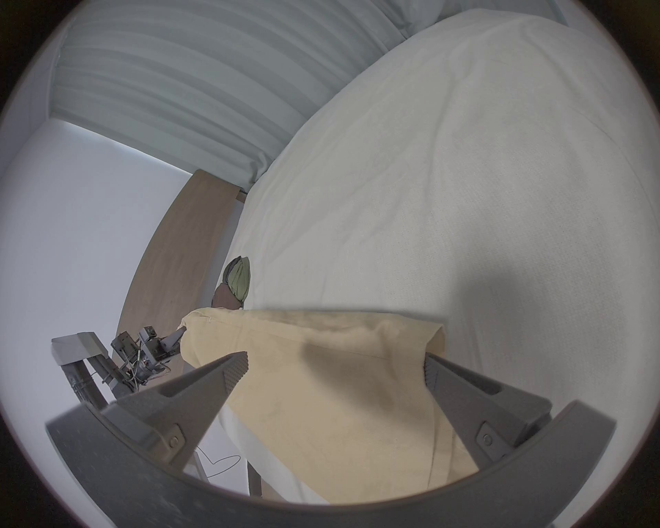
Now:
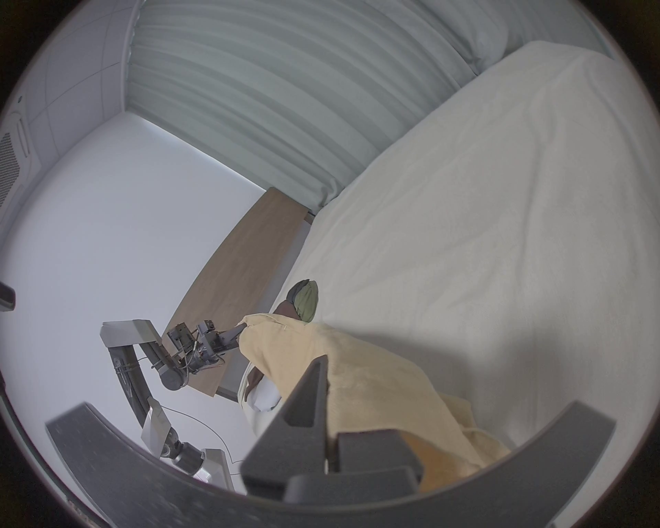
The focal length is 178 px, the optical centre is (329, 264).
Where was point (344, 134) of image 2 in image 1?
[268, 104]
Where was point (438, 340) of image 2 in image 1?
[351, 283]
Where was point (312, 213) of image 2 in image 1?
[244, 192]
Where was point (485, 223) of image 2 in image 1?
[393, 157]
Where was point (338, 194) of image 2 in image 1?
[267, 167]
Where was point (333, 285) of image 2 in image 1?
[261, 255]
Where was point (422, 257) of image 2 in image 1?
[333, 204]
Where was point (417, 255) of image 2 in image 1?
[329, 204]
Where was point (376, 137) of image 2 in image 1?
[302, 104]
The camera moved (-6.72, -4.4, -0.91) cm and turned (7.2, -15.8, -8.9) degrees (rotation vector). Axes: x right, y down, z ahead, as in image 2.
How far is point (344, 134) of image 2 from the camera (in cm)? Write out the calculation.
In image 1: (268, 104)
Lens distortion: too large to triangulate
Depth by eye ~ 95.9 cm
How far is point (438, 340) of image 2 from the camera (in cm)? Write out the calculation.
In image 1: (351, 283)
Lens distortion: too large to triangulate
Depth by eye ~ 20.2 cm
